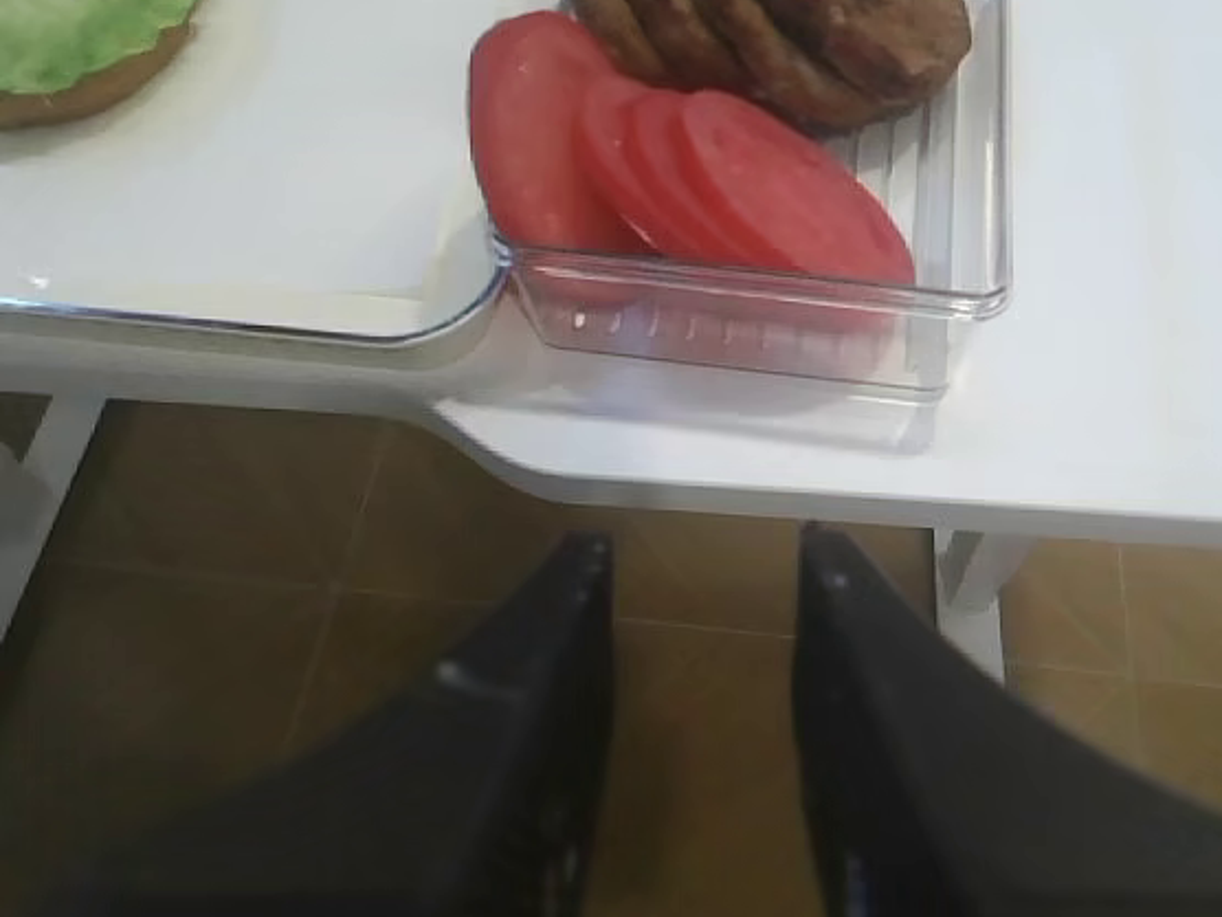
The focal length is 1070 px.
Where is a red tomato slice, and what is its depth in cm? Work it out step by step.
Location: (535, 62)
Endpoints: (526, 16), (565, 246)
Span in the image = √((565 − 526)² + (246 − 16)²) = 233 px
Real span ≈ 6.4 cm
Distance from the camera = focal length × real span / span in the image = 1070 × 6.4 / 233 = 29.4 cm
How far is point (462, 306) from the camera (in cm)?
31.9
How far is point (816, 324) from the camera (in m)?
0.284
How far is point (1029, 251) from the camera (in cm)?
33.7
